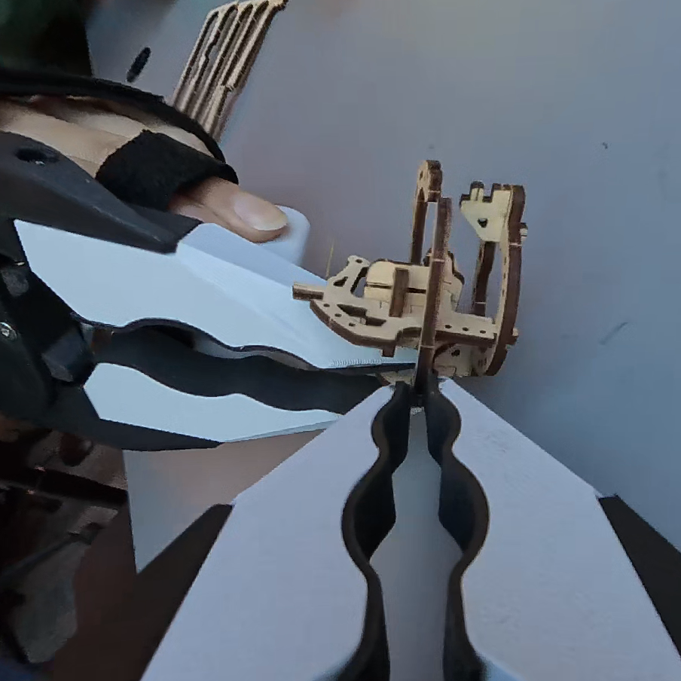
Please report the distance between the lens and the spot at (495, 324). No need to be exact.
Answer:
13 centimetres.
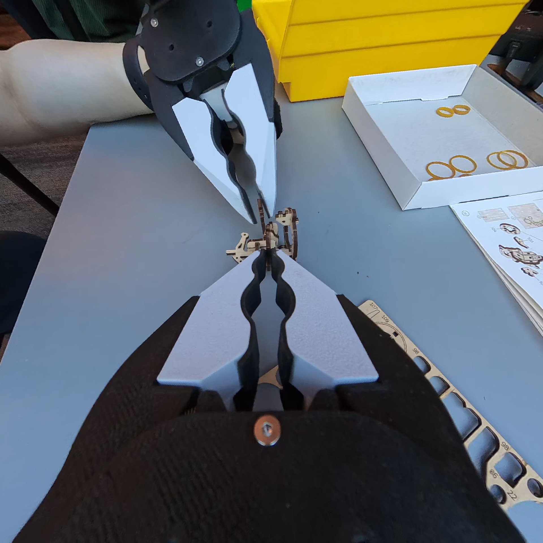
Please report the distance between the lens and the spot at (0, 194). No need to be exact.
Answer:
121 centimetres.
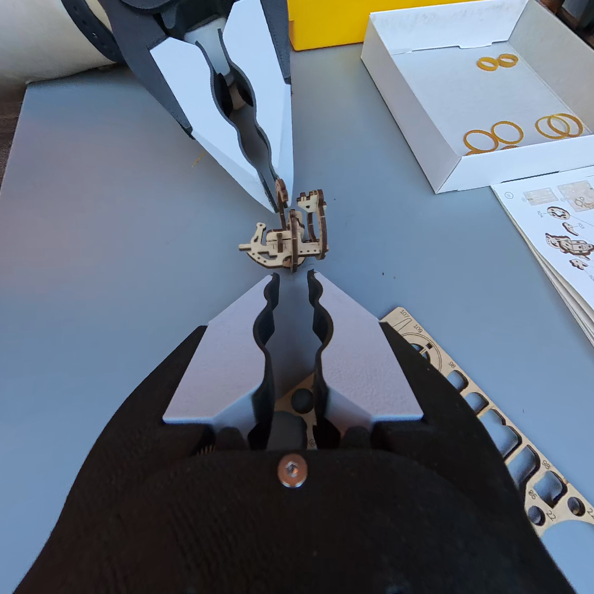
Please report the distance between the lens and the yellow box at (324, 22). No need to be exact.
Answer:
24 centimetres.
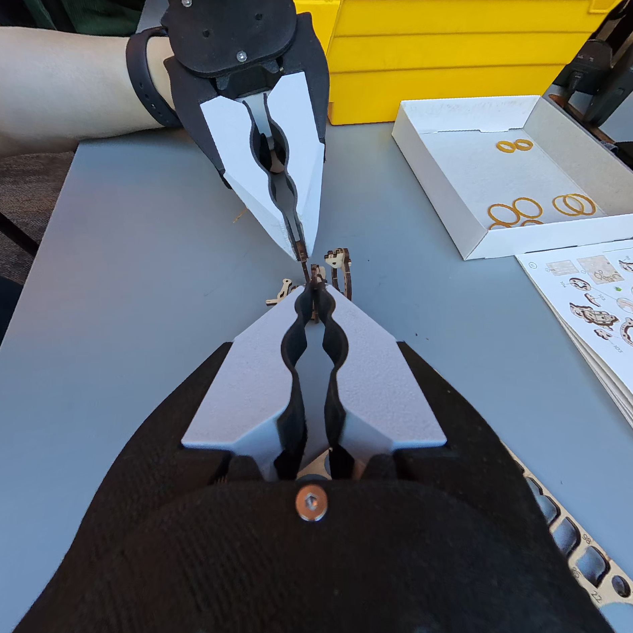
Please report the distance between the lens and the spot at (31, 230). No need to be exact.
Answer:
110 centimetres.
